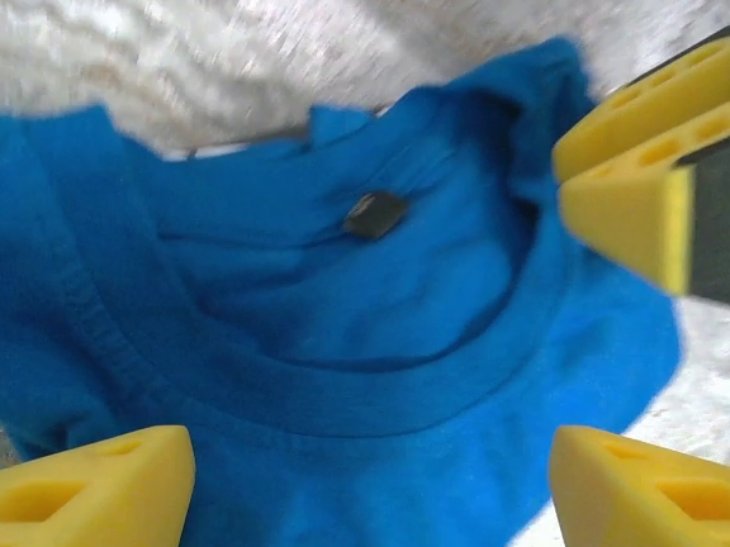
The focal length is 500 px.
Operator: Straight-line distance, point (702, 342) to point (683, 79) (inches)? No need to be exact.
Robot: 9in
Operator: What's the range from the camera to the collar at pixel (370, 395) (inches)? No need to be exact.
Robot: 5in
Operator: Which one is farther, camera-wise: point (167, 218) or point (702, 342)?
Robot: point (702, 342)
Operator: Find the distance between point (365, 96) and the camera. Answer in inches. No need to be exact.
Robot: 8in
